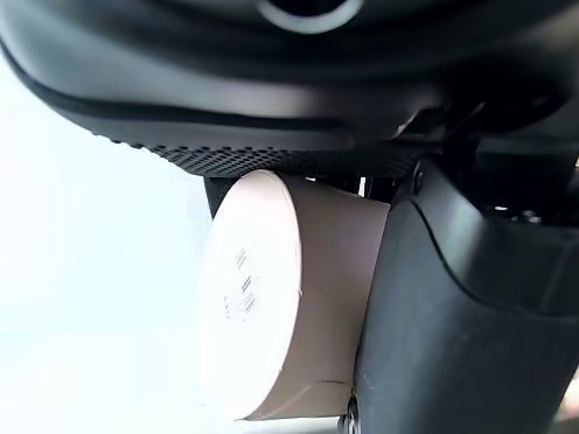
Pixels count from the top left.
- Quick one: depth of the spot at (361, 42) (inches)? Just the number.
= 2.0
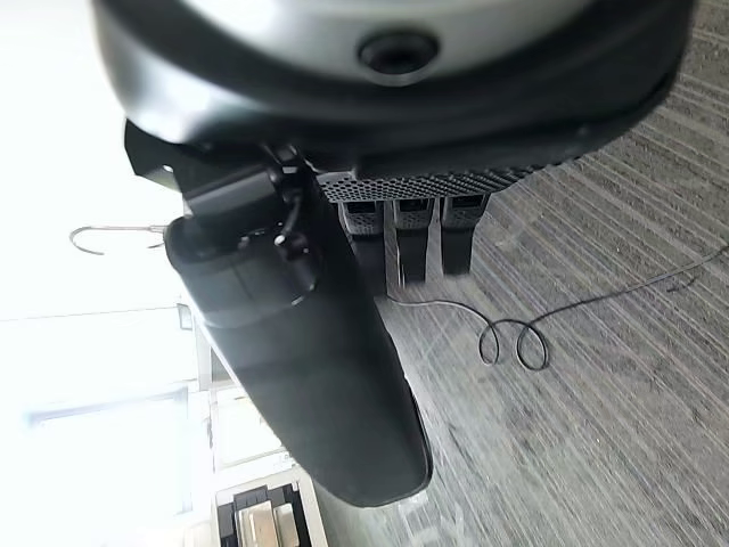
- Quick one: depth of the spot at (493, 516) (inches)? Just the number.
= 35.7
